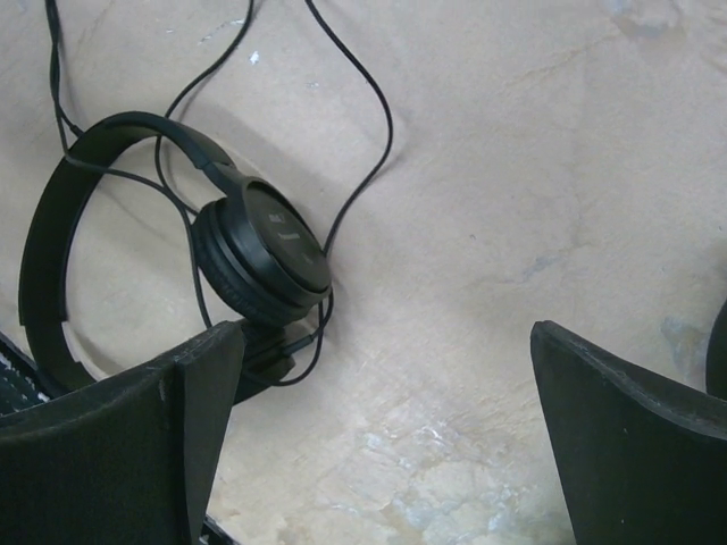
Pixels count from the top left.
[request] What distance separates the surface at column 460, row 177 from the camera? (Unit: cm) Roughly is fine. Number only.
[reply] 25
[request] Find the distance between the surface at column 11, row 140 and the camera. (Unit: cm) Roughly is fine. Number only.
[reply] 31
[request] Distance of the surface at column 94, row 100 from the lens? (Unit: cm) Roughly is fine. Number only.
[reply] 30
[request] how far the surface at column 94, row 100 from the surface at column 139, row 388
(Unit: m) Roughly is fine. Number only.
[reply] 0.26
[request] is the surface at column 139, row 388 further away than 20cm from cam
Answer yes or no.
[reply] no
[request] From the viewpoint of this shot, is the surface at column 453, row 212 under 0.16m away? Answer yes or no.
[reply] no
